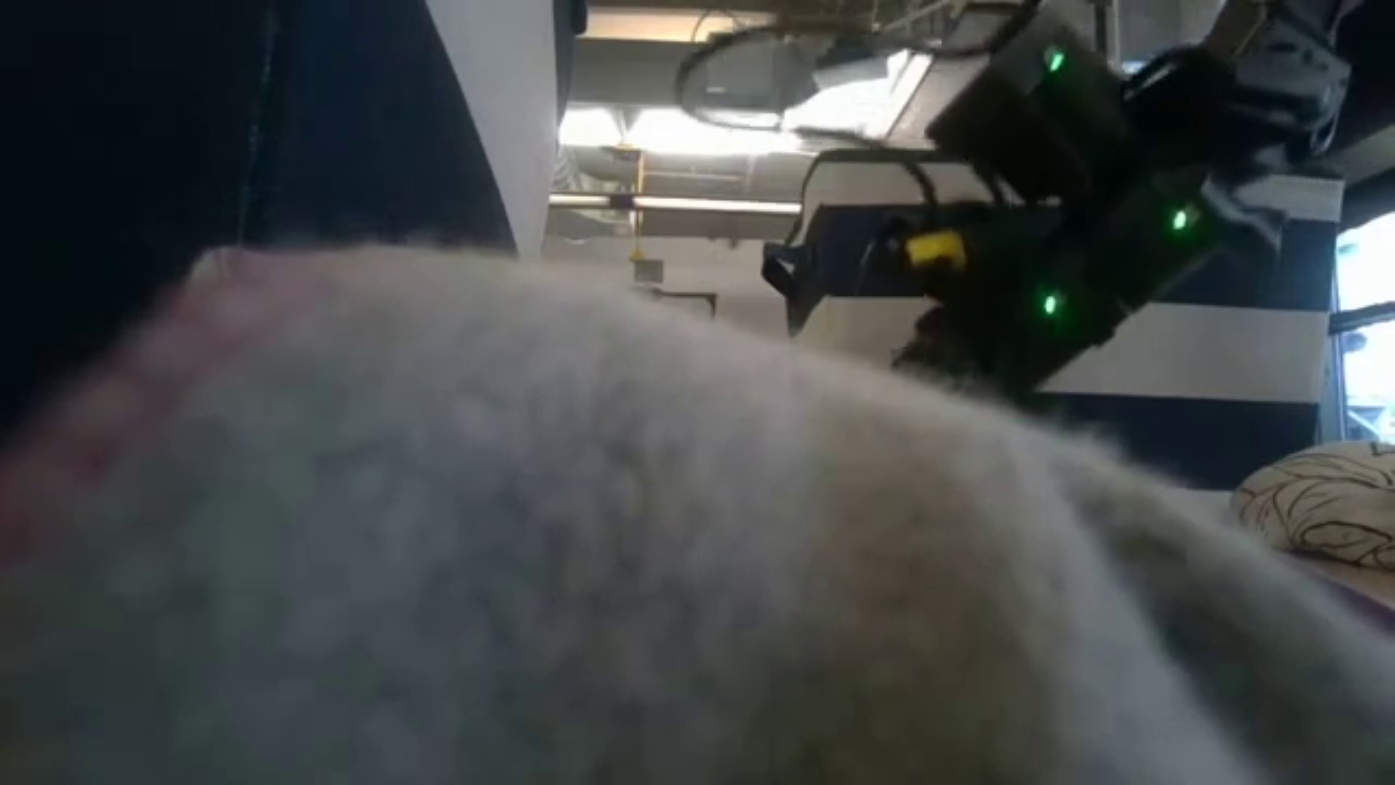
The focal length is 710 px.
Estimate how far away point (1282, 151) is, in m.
0.309
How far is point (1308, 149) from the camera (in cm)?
30.5
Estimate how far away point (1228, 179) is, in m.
0.321
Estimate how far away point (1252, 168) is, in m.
0.310
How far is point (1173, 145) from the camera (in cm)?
32.8
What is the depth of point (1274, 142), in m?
0.306
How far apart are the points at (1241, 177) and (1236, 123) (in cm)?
2.5
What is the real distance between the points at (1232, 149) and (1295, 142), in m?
0.032
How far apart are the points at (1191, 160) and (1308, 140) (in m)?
0.042
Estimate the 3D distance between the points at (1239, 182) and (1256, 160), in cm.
1.6
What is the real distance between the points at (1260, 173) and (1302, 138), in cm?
2.2
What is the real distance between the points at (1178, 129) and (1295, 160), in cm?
4.7
